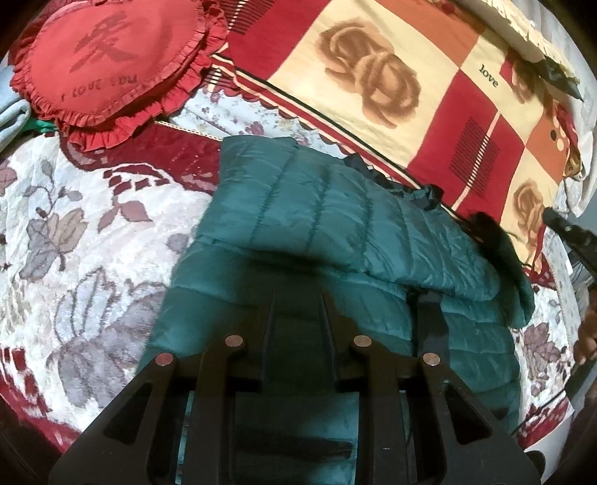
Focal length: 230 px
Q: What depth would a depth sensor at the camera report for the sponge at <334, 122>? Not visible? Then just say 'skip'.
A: skip
